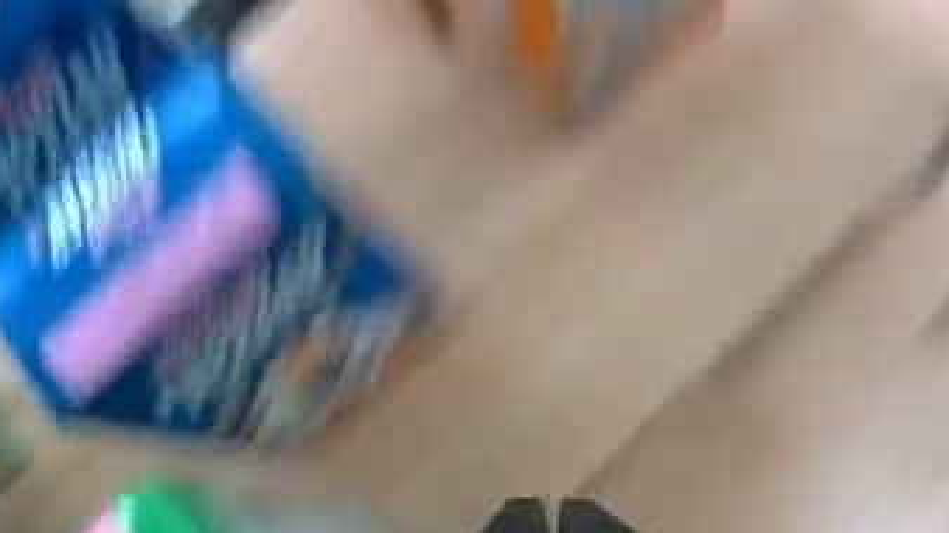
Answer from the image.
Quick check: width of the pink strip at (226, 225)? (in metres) 0.013 m, roughly.
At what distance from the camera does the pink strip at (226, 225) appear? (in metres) It's about 0.172 m away.
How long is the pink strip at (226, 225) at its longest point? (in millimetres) Approximately 56 mm.
